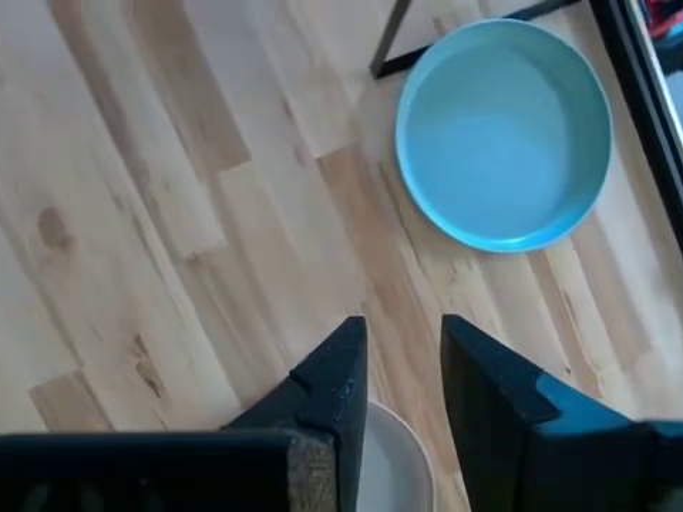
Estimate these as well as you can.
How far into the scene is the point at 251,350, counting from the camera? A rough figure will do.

~0.37 m

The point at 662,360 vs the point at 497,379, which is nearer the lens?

the point at 497,379

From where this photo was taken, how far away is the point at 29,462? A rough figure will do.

~0.04 m

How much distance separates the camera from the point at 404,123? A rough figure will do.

~0.37 m

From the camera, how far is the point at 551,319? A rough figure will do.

~0.40 m

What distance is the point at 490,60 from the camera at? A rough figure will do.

~0.38 m

